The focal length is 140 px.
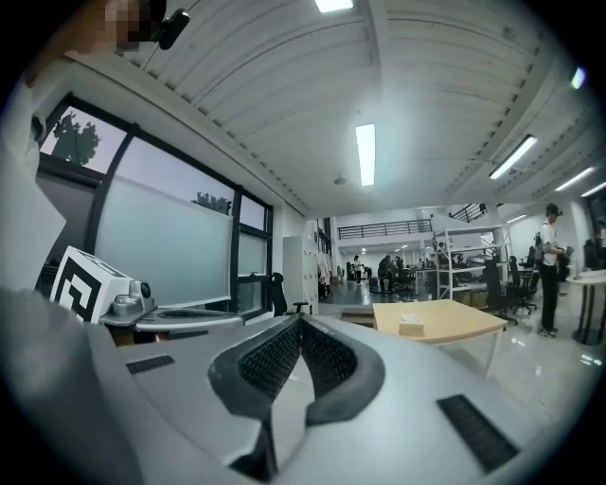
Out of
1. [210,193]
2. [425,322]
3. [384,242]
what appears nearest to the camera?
[425,322]

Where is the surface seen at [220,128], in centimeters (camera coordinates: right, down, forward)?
(-98.8, -140.0, 129.3)

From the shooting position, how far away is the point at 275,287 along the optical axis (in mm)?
1949

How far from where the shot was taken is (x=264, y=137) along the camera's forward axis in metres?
1.566

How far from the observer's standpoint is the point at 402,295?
11.633 feet

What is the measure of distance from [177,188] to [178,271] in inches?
37.87

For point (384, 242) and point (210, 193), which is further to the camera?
point (384, 242)

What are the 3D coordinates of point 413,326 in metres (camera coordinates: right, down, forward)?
(0.716, 0.526, 0.717)

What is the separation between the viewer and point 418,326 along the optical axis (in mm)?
696

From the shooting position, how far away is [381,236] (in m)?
4.938

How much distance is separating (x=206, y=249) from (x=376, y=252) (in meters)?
5.487

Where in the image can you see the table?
(454, 323)

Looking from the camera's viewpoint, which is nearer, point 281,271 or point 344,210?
point 281,271

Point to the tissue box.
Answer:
(412, 325)

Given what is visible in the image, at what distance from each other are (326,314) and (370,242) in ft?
10.454

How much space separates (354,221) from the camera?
5.434 metres

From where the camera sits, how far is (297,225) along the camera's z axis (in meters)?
3.425

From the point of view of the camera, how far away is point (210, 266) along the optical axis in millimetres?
1689

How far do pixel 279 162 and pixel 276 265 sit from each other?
181.8 cm
